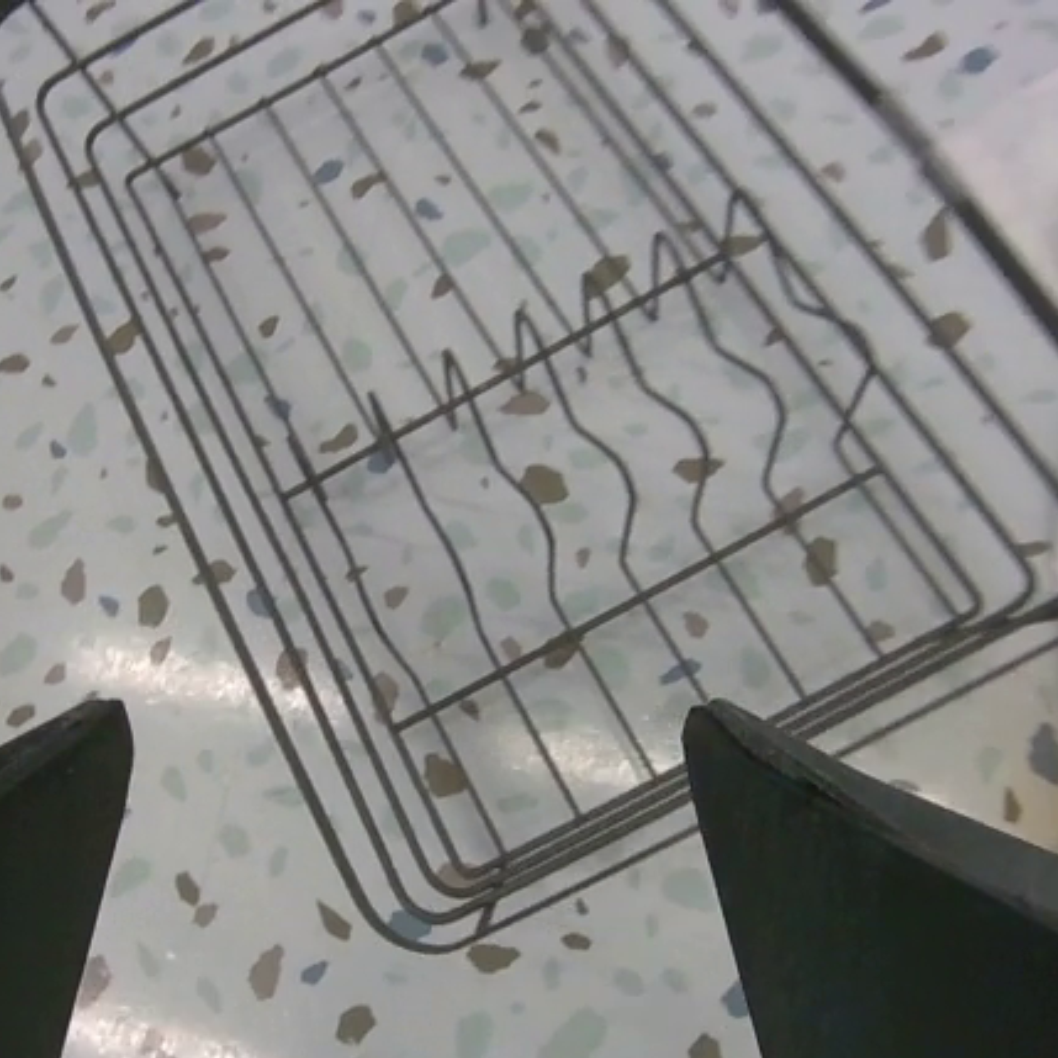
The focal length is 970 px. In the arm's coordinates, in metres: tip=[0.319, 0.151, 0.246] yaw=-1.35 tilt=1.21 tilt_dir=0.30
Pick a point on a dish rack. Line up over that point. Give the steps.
Dish rack: pixel (585, 381)
Spot straight below the gripper: (536, 850)
Offset right in the image ≈ 0.029 m
Offset up in the image ≈ 0.194 m
Image right, in the arm's axes = (cos(yaw), sin(yaw)) = (cos(-1.35), sin(-1.35)) = (0.219, -0.976)
Image up, in the arm's axes = (-sin(yaw), cos(yaw)) = (0.976, 0.219)
Move = offset right · image right + offset up · image up = 0.029 · (0.219, -0.976) + 0.194 · (0.976, 0.219) = (0.196, 0.014) m
New position = tip + move = (0.319, 0.151) + (0.196, 0.014) = (0.515, 0.165) m
Distance to move = √(0.196² + 0.014²) = 0.196 m
Already lined up (within 0.02 m)? 0.196 ≥ 0.02, so no
